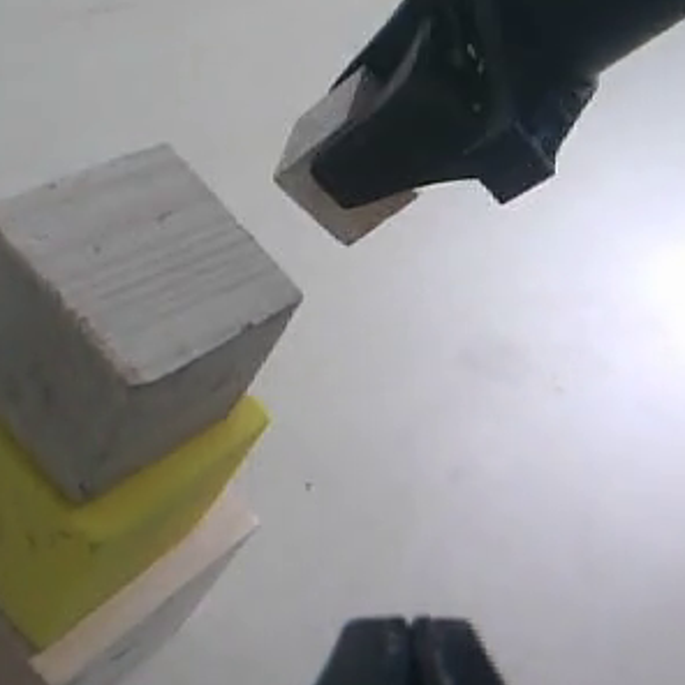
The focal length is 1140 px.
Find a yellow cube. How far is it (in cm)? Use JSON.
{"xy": [49, 556], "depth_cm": 26.5}
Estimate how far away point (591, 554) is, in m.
0.50
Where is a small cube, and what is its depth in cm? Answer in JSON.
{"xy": [116, 311], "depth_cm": 22.8}
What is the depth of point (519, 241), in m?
0.60
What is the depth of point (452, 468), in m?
0.49
